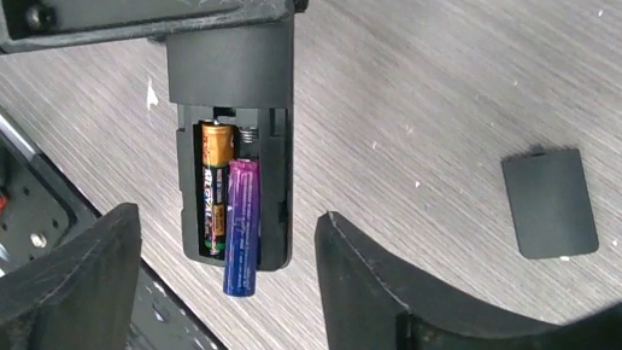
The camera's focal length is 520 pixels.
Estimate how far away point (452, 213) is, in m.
0.305
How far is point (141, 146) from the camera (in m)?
0.393
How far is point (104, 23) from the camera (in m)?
0.151
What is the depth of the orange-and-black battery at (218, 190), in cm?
17.5
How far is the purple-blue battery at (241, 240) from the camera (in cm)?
16.4
